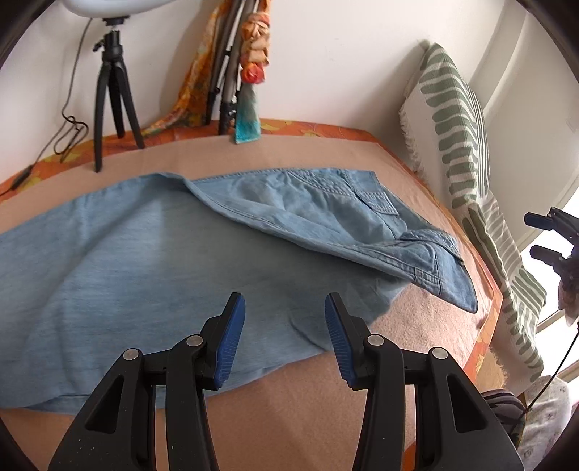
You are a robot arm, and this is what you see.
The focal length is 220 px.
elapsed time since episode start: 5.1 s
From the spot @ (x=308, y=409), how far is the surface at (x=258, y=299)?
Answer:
Somewhere around 12.3 cm.
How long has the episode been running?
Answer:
5.1 s
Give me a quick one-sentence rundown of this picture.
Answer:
A pair of blue jeans lies spread out on a tan surface with orange patterned edging, with black and blue gripper fingers in the foreground and a striped curtain by a window on the right.
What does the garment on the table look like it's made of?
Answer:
It looks like blue denim.
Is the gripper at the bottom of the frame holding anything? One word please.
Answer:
No
